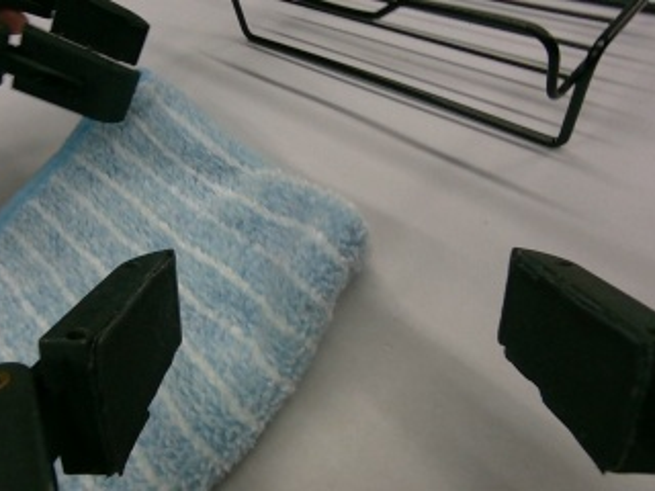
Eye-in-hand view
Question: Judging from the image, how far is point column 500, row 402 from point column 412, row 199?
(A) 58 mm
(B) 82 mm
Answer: (B)

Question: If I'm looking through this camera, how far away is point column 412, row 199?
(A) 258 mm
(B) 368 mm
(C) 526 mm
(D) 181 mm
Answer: (D)

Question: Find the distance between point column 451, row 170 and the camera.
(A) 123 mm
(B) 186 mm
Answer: (B)

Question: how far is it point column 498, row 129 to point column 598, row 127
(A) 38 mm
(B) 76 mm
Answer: (A)

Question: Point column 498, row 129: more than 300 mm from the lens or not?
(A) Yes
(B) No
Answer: (B)

